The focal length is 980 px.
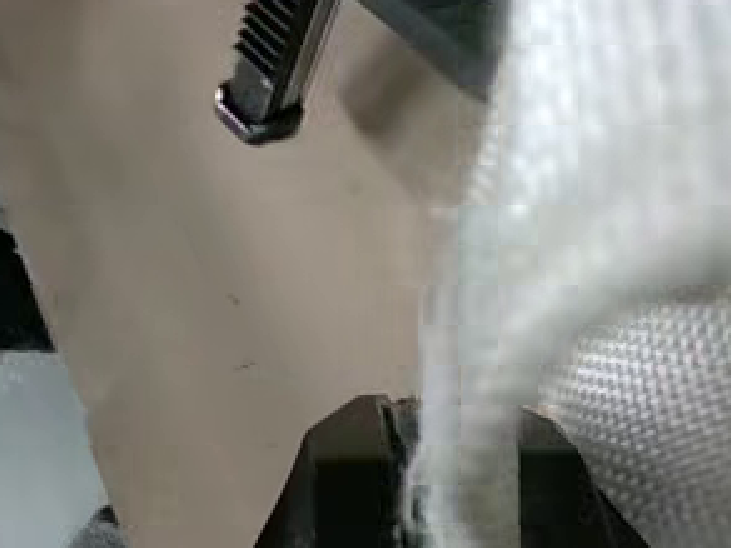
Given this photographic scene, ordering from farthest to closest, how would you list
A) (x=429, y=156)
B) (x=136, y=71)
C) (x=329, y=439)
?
(x=136, y=71)
(x=429, y=156)
(x=329, y=439)

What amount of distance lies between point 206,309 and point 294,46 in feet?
0.203

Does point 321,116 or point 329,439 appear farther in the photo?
point 321,116

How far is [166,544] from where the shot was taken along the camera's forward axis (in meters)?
0.201

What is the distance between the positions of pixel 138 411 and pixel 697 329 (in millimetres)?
145

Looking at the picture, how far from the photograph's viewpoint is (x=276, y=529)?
0.218ft

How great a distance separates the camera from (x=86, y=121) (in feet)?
0.732

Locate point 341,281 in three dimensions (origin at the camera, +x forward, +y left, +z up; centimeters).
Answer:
(16.4, 0.4, -0.2)

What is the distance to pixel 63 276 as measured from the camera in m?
0.230

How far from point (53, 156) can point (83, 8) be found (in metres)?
0.035

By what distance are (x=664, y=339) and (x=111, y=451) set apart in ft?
0.508

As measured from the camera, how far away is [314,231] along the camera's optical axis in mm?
169

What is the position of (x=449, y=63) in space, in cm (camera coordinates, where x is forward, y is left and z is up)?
(10.5, -0.9, 2.2)

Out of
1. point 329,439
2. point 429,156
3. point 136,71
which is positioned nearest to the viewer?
point 329,439

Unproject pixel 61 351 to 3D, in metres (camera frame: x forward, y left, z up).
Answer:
(0.232, 0.073, -0.019)

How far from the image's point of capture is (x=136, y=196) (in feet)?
0.682

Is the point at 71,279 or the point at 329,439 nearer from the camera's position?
the point at 329,439

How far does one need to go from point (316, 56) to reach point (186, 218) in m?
0.047

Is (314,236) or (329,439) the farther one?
(314,236)

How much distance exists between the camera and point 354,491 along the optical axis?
6.7cm

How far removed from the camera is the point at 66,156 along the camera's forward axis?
0.751 feet

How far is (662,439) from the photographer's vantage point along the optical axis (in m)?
0.091
